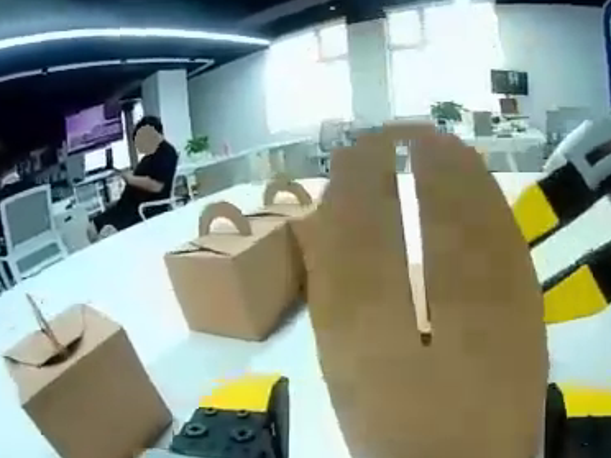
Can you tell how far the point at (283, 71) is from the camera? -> 17.0 ft.
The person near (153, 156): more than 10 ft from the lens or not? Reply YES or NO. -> NO.
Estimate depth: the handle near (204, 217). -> 1.1 ft.
